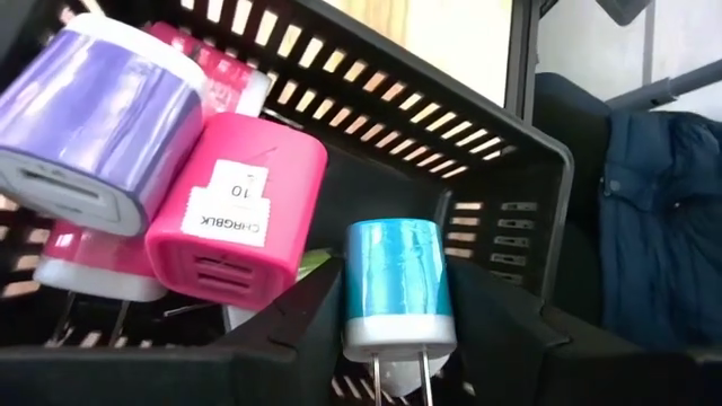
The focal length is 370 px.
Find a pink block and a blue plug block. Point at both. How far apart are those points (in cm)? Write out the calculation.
Pink block: pixel (238, 214), depth ≈ 7.8 cm
Blue plug block: pixel (395, 265), depth ≈ 9.4 cm
Gap in the image plane ≈ 3.7 cm
Depth gap = 9.4 - 7.8 = 1.6 cm
Straight-line distance = √(gap in the image plane² + depth gap²) = √(3.7² + 1.6²) = 4.0 cm
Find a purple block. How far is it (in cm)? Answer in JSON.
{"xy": [96, 117], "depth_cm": 6.6}
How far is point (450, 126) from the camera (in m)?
0.13
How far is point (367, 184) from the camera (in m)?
0.16
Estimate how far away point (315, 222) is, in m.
0.15
